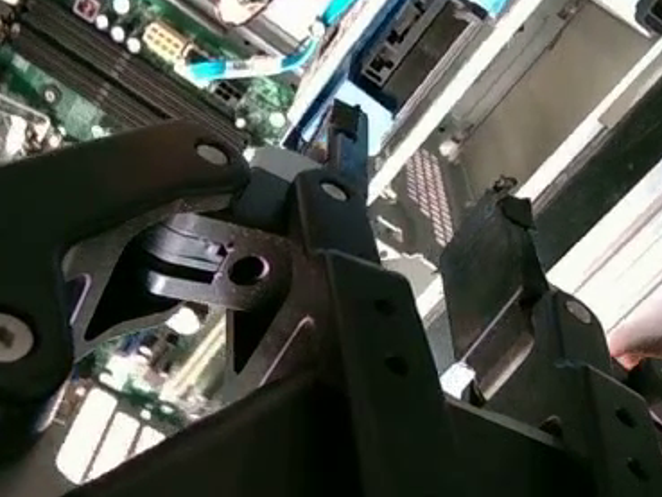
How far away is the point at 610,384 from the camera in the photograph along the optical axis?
0.314ft

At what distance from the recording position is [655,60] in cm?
22.1

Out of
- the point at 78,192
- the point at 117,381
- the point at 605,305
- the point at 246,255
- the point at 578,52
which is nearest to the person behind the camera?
the point at 78,192

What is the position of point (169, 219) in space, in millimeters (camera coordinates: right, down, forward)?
(-22, -4, 101)

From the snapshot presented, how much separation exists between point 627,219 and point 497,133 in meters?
0.123

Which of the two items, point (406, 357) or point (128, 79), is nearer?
point (406, 357)

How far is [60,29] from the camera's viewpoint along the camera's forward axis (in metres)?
0.375

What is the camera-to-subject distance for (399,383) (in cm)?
7.8

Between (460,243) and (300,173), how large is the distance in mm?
52

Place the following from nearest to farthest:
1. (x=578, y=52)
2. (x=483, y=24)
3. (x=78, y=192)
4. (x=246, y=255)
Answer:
1. (x=78, y=192)
2. (x=246, y=255)
3. (x=483, y=24)
4. (x=578, y=52)

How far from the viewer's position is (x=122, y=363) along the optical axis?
1.602 feet

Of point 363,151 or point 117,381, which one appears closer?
point 363,151

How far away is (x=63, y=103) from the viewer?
0.402m

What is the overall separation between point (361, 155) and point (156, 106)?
28.3 cm

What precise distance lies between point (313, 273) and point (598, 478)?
43 mm

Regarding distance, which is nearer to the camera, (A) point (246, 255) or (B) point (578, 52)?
(A) point (246, 255)

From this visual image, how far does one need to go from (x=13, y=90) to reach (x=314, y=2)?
6.82 inches

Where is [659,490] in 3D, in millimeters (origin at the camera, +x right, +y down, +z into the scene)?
(39, 29, 82)

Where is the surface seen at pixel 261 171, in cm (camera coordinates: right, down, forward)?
(-1.1, -1.3, 11.7)

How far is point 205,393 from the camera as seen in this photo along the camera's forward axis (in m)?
0.492

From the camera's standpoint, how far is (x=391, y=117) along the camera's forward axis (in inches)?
9.64

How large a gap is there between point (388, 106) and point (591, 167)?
0.238 feet

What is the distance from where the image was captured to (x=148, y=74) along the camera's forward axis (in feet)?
1.260
